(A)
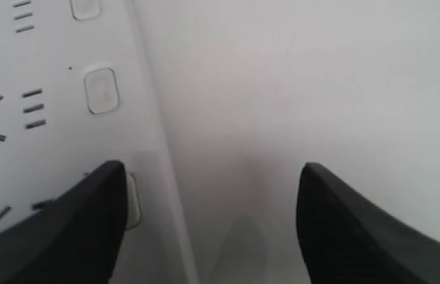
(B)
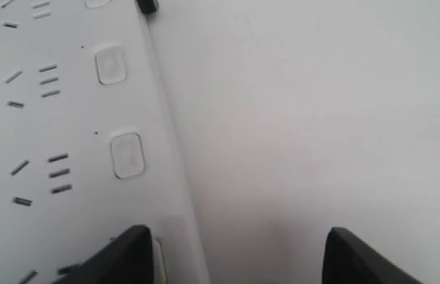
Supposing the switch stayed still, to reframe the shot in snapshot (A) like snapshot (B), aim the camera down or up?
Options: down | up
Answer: up
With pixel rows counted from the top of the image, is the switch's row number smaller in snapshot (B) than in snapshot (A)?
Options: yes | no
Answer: no
